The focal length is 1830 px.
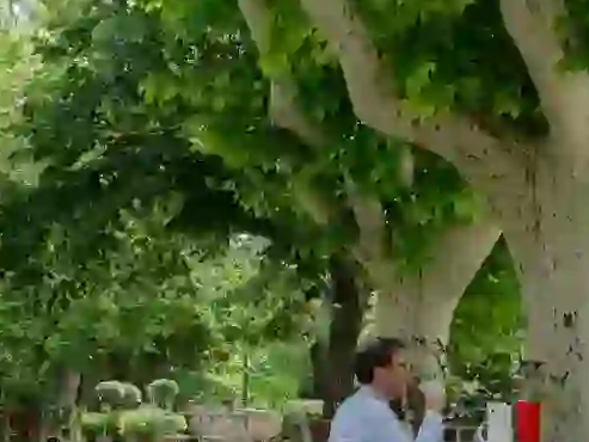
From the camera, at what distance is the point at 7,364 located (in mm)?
29876

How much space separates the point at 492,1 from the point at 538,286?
1.85 meters

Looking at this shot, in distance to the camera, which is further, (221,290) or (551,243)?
(221,290)

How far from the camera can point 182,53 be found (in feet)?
62.9

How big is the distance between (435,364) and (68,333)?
20.4 meters

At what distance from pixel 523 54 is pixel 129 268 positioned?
15.1 meters

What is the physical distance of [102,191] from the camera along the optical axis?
68.7ft

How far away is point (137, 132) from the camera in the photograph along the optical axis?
817 inches

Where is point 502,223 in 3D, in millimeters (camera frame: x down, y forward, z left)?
(18, 11101, -1239)

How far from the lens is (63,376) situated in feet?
120

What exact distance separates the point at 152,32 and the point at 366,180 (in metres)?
7.45

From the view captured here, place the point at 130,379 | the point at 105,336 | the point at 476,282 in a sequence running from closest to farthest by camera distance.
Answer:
the point at 476,282 → the point at 105,336 → the point at 130,379

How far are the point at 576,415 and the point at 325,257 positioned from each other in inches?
312

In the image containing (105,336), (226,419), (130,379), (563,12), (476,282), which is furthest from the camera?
(130,379)

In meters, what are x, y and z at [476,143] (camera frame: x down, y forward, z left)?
(-0.45, 10.92, -1.07)

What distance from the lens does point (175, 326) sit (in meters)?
41.8

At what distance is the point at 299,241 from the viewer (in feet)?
66.5

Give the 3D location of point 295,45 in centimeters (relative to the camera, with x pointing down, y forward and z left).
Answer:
(-115, 1204, -1)

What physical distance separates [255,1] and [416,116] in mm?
1729

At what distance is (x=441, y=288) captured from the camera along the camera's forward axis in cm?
1588

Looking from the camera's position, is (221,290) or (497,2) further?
(221,290)

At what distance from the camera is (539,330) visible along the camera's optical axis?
10847mm

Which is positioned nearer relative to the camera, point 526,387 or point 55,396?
point 526,387
